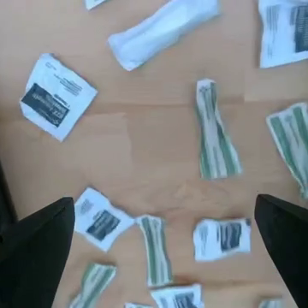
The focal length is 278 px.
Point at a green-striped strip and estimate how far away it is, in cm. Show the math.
Position in the image: (214, 140)
Edges: (215, 83), (221, 177)
Apparent size = √((221 − 215)² + (177 − 83)²) = 94 px
Real size ≈ 8.0 cm
Depth = focal length × real size ÷ apparent size = 278 × 8.0 ÷ 94 = 23.7 cm
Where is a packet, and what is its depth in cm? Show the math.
Position in the image: (57, 97)
Edges: (34, 123), (72, 70)
Apparent size = √((72 − 34)² + (123 − 70)²) = 65 px
Real size ≈ 5.4 cm
Depth = focal length × real size ÷ apparent size = 278 × 5.4 ÷ 65 = 23.1 cm
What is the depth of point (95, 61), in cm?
20.8
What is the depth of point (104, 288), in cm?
29.7
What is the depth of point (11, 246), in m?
0.066
